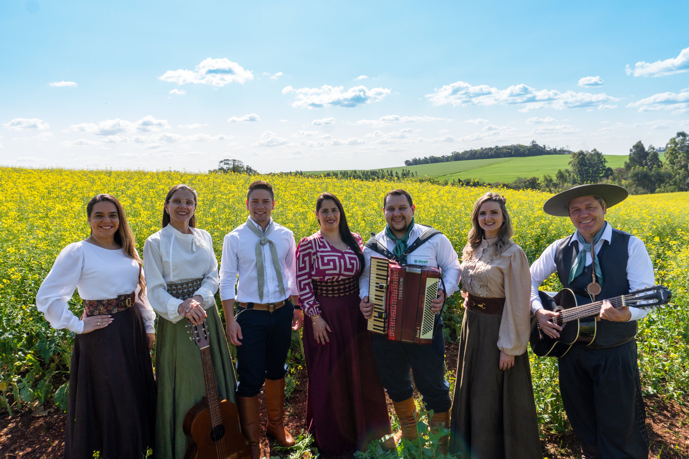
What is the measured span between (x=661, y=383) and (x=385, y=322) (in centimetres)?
377

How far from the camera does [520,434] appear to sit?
2994 millimetres

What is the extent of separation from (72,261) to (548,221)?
396 inches

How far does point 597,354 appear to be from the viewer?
2.95 metres

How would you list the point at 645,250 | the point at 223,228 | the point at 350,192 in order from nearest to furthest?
1. the point at 645,250
2. the point at 223,228
3. the point at 350,192

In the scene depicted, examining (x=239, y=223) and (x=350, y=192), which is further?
(x=350, y=192)

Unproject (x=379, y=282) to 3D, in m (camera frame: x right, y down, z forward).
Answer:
(0.30, 0.46, 3.17)

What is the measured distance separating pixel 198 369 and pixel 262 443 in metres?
1.27

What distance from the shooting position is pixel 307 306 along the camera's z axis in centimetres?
337

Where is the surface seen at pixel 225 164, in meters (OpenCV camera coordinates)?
(-7.03, -3.85, 21.41)

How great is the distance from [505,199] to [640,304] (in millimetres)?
1239

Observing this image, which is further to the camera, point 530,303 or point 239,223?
point 239,223

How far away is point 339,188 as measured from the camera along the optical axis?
14766 mm

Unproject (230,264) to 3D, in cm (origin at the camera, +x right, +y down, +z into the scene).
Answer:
(-108, 33, 342)

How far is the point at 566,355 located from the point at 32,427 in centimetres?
553

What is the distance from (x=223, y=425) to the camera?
10.3 ft

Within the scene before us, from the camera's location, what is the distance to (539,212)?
10.5 meters

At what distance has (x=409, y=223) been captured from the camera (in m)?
3.42

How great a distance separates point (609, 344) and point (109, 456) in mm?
4162

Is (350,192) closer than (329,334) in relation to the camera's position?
No

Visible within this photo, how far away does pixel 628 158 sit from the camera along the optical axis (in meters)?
64.6

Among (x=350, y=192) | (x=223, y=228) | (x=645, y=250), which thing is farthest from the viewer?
(x=350, y=192)

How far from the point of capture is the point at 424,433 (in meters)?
2.72
